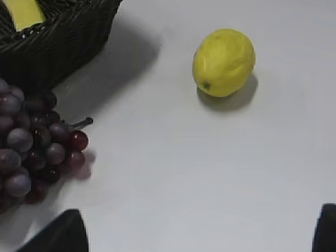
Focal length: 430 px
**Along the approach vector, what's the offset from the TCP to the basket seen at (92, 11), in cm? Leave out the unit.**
30.1

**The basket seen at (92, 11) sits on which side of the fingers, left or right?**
left

